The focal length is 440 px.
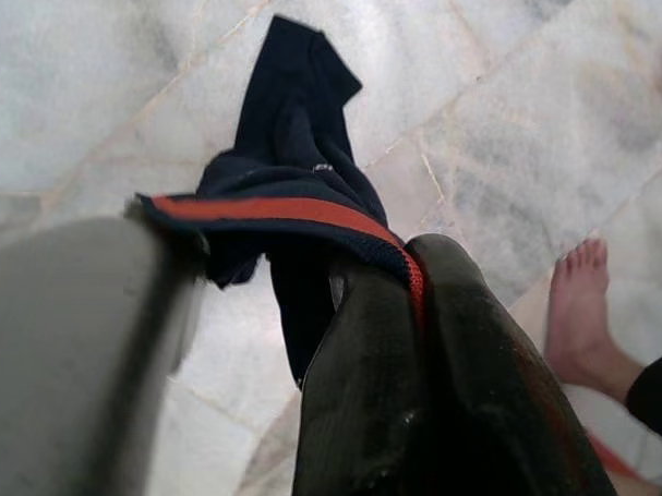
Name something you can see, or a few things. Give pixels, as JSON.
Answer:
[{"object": "red-trimmed black garment", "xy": [290, 179]}]

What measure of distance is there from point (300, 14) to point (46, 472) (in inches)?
23.07

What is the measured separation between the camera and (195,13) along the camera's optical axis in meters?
0.530

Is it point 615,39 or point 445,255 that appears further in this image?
point 615,39

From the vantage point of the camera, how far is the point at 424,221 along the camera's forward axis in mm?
664

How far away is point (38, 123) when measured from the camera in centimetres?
51.1

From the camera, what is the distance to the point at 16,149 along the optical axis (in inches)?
20.10

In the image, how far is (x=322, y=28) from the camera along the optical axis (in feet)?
1.875

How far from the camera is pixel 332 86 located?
58.1 cm

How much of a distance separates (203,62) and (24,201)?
0.896 feet

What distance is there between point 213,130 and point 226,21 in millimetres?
135

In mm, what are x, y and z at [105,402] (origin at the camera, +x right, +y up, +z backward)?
(-52, -36, -102)

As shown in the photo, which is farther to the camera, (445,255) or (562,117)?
(562,117)

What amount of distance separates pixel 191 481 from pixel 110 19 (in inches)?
24.76

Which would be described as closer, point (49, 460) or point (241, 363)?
point (49, 460)

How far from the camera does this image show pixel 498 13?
624 millimetres

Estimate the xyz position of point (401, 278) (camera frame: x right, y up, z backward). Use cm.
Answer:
(1.2, -0.5, -7.3)

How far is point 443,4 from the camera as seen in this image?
60.1 centimetres
